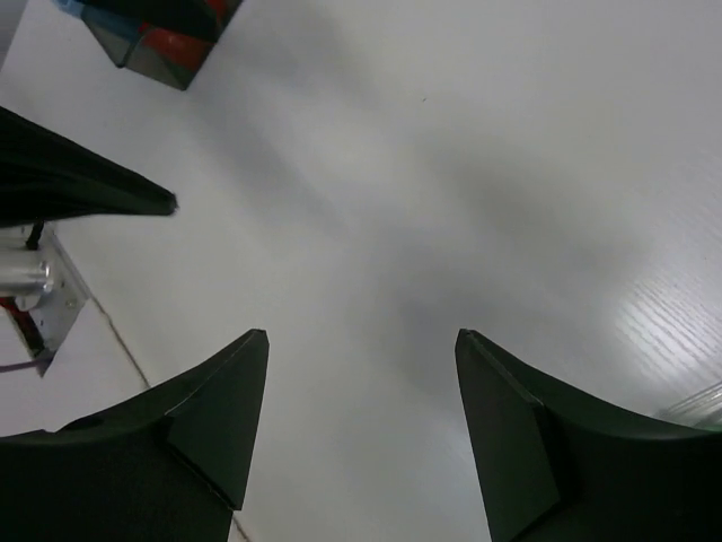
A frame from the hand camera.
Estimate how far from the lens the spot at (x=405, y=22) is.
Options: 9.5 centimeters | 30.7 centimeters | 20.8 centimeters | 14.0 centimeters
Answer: 30.7 centimeters
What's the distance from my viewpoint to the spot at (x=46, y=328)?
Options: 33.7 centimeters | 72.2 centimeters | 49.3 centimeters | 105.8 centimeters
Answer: 49.3 centimeters
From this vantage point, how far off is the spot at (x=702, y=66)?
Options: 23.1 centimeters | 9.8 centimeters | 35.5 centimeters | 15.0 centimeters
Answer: 23.1 centimeters
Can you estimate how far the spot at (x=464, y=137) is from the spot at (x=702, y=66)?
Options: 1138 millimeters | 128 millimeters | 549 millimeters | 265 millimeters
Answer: 128 millimeters
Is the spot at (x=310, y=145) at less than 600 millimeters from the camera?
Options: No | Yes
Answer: Yes
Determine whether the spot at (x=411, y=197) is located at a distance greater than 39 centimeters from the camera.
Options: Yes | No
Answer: No
